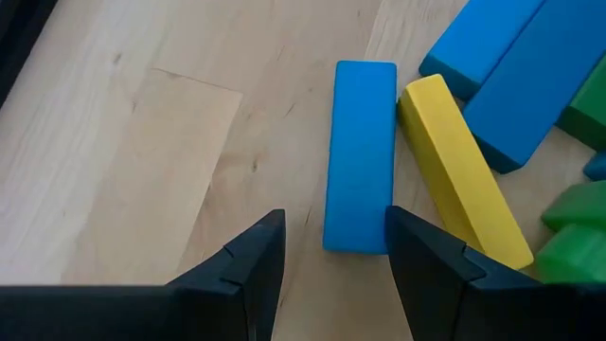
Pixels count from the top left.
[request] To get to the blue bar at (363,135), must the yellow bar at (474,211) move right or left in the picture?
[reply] Left.
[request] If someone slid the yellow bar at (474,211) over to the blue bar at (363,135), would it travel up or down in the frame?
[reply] Up.
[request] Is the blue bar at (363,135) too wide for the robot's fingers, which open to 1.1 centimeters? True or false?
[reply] True.
